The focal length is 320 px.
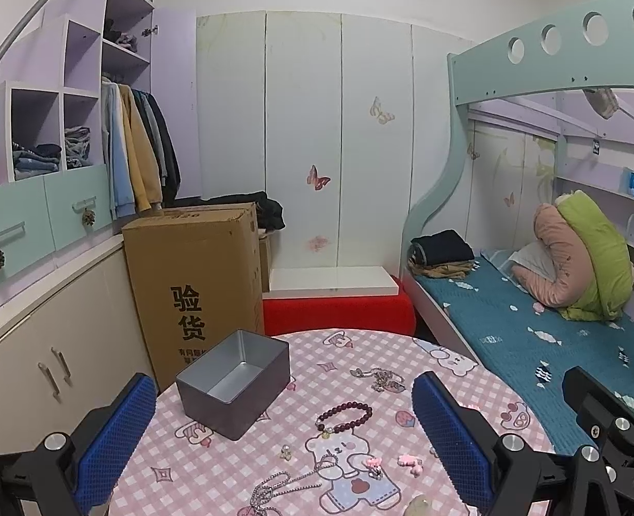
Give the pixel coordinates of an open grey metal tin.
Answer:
(233, 388)

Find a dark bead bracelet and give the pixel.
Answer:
(343, 416)

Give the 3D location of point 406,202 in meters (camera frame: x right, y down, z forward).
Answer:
(0.502, -0.311, 1.719)

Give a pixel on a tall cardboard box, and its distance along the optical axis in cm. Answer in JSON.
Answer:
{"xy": [194, 281], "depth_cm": 100.8}

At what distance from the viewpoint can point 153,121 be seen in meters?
1.225

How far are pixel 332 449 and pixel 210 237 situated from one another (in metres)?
0.779

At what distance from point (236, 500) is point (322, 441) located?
0.128 metres

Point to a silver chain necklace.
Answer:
[279, 489]

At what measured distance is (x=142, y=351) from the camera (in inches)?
41.96

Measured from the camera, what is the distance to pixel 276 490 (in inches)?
10.58

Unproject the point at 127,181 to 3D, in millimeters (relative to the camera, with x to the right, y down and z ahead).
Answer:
(-696, -304, 1019)

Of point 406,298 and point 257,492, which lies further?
point 406,298

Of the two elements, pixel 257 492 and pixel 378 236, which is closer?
pixel 257 492

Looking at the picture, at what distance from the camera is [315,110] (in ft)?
5.024

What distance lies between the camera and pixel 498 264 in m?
1.688

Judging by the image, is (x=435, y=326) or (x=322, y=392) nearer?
(x=322, y=392)

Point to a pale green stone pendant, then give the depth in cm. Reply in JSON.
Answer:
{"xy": [418, 511], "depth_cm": 23.5}

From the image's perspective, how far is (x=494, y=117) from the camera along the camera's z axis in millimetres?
1545

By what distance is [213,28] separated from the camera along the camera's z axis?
132.1 cm

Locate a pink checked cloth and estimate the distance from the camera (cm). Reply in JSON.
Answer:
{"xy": [192, 508], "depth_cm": 23.3}

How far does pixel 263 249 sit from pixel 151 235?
0.557 metres

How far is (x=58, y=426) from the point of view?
1.689ft

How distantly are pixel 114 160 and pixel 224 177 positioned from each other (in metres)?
0.673
